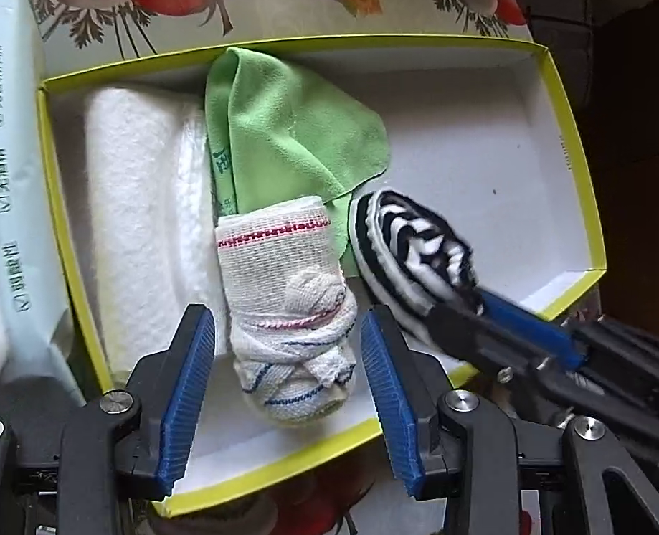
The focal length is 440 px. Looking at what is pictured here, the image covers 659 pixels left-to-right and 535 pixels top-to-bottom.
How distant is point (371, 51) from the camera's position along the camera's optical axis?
0.596ft

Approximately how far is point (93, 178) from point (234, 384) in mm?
95

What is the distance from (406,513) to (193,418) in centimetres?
17.5

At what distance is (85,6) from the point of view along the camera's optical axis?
14.5 centimetres

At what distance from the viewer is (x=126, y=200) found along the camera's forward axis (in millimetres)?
128

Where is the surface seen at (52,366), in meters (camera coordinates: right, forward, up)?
(-0.068, 0.093, -0.027)

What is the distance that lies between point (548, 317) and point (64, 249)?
0.228m

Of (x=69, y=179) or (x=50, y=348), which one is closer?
(x=50, y=348)

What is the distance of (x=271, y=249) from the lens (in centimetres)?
13.6

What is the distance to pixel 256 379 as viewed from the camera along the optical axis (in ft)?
0.461

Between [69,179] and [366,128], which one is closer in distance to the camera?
[69,179]

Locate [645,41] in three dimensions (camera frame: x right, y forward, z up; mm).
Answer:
(615, 592, 387)

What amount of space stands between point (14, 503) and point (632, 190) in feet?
3.334

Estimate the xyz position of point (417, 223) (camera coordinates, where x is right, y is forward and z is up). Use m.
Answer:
(0.036, 0.176, 0.017)

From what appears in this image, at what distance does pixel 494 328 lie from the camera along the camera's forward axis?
15.2cm

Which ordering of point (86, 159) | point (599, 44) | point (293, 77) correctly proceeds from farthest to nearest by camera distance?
point (599, 44), point (293, 77), point (86, 159)

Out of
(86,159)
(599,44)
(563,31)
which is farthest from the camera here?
(599,44)

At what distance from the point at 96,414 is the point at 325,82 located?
0.153 metres

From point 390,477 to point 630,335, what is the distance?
13.4 cm

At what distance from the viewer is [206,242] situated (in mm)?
147

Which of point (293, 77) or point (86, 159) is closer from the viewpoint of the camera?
point (86, 159)

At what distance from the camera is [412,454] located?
0.076 metres

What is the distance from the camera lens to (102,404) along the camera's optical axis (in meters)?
0.078
